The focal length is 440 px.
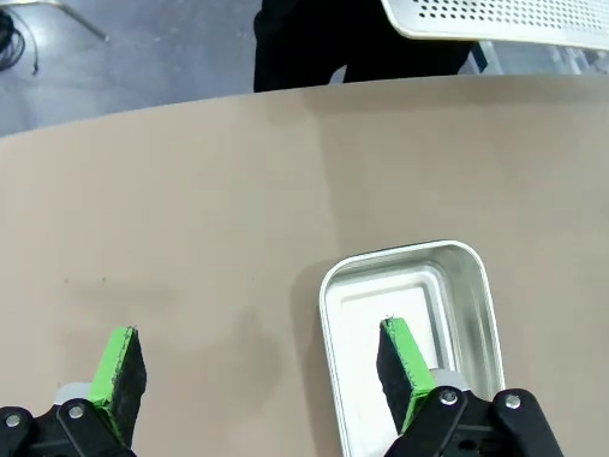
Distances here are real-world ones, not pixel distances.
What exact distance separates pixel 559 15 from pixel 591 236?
22.4 centimetres

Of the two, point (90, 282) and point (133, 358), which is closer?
point (133, 358)

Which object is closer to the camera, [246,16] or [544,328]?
[544,328]

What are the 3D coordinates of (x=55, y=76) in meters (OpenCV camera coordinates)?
(-0.864, -0.528, 1.285)

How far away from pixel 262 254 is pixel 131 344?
0.220m

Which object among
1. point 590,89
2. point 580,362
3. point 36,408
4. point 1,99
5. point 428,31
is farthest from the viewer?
point 1,99

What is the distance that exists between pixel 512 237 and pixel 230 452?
0.307 m

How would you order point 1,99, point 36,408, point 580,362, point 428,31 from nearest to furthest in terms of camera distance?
point 428,31, point 36,408, point 580,362, point 1,99

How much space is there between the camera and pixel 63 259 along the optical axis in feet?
1.053

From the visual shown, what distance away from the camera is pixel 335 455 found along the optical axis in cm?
31.7

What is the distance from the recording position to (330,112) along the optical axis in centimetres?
37.7

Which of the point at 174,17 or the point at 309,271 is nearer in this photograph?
the point at 309,271

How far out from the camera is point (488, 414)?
9.6 centimetres

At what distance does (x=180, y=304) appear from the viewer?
1.073ft

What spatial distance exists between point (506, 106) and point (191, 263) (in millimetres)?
341

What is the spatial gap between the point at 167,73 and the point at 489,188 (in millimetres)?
1236

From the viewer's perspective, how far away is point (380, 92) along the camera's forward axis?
15.25 inches

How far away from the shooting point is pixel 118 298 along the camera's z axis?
1.053 ft

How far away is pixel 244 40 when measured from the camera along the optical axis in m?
1.397

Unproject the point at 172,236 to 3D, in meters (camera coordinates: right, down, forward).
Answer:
(-0.105, 0.007, 0.337)

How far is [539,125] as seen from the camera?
40.6 centimetres

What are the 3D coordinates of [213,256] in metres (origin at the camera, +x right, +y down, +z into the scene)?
(-0.072, 0.022, 0.338)

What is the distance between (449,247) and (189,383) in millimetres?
223
